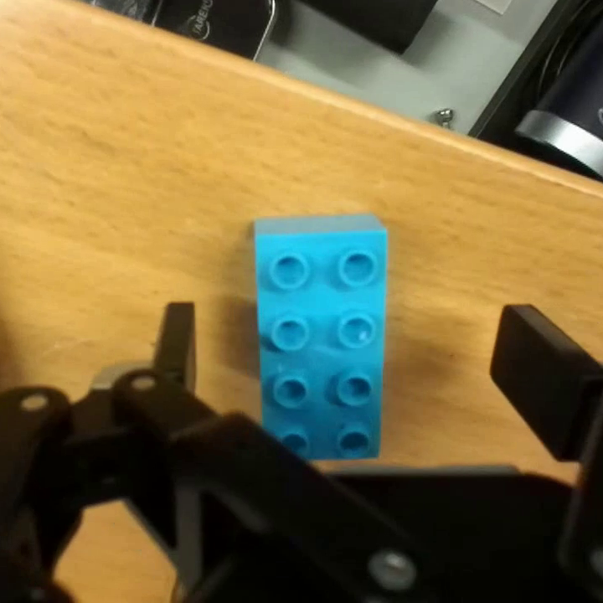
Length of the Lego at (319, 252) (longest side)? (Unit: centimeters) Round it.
Approx. 7 centimeters.

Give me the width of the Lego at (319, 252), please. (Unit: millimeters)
Approx. 34 millimeters.

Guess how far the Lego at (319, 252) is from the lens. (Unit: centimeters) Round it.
Approx. 16 centimeters.

